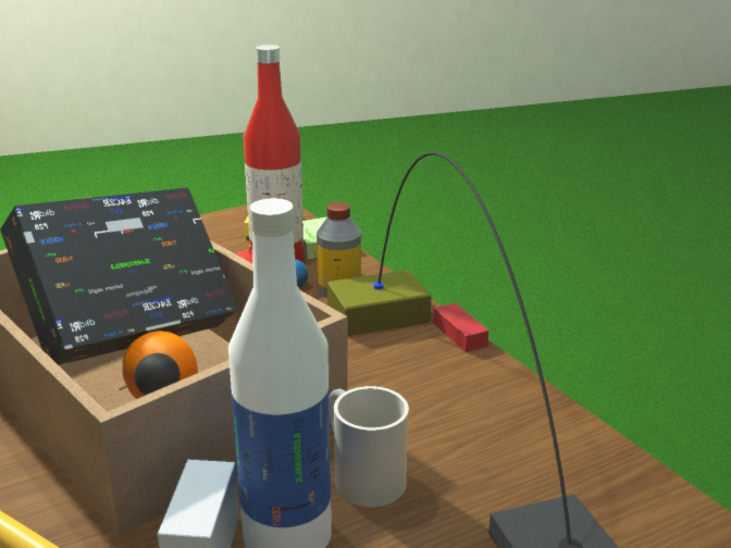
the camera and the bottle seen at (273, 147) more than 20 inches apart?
Yep

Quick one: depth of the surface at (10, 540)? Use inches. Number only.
27.1

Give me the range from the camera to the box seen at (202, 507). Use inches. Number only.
26.4

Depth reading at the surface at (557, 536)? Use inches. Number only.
27.5

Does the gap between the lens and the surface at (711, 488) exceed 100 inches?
Nope

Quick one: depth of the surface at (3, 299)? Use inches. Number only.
38.4

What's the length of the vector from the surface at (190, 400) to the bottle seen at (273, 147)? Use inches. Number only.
18.3

